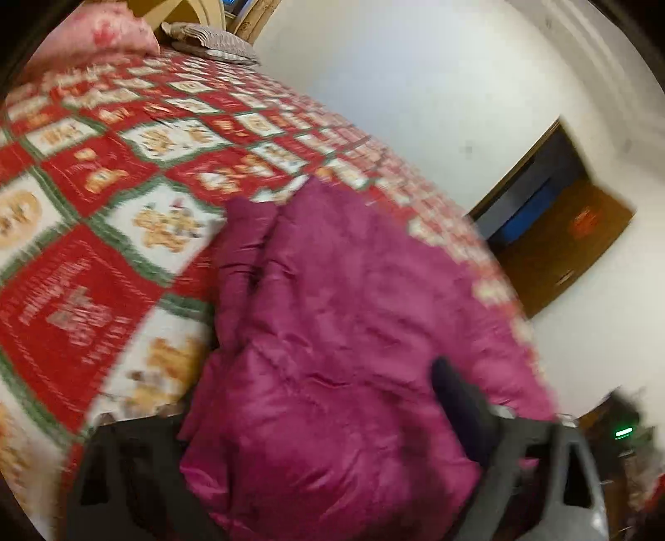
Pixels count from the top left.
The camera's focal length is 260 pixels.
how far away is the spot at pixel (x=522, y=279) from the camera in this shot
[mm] About 1938 millimeters.
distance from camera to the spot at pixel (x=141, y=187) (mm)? About 136 millimeters.
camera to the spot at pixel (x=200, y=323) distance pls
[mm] About 114 millimeters.
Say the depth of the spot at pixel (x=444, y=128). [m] About 1.574 meters.
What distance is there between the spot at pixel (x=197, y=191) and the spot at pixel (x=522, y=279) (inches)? About 100.4 inches.
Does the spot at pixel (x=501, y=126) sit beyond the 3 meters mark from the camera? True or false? False.
